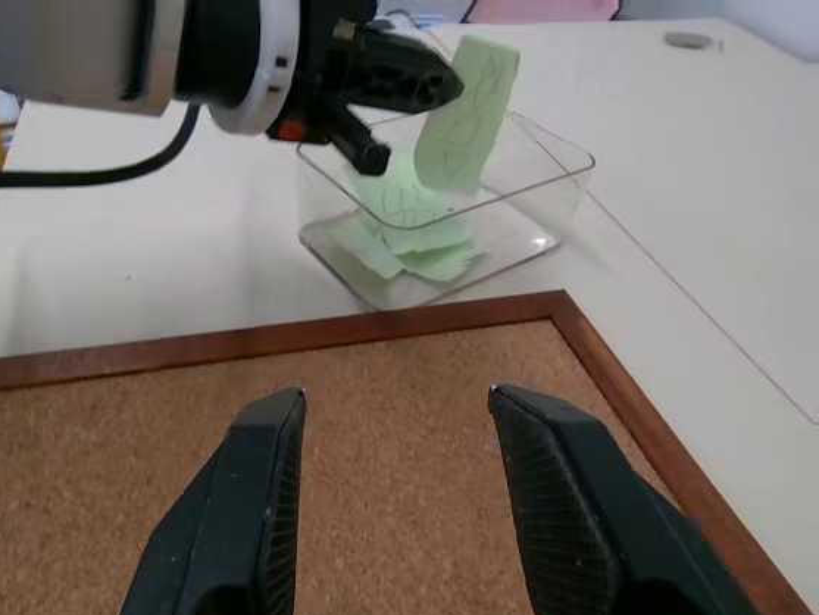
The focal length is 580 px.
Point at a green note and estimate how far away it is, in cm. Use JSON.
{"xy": [460, 131], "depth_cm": 28.8}
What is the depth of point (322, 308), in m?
0.305
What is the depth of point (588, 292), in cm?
32.8
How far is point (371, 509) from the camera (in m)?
0.213
